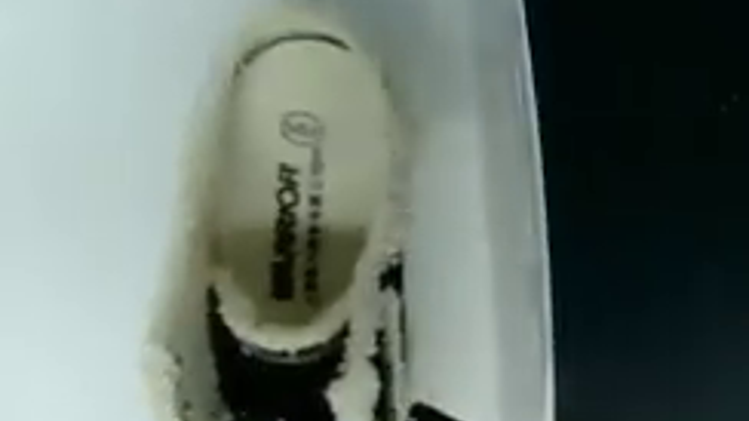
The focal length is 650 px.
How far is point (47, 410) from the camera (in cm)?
29.2
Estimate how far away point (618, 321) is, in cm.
25.1
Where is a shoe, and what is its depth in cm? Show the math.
Location: (308, 358)
Endpoints: (151, 332), (402, 328)
Span in the image = sqrt((402 - 151)^2 + (332 - 328)^2) = 251 px
Actual span ≈ 7.4 cm
Depth = focal length * actual span / span in the image = 650 * 7.4 / 251 = 19.2 cm
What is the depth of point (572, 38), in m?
0.249
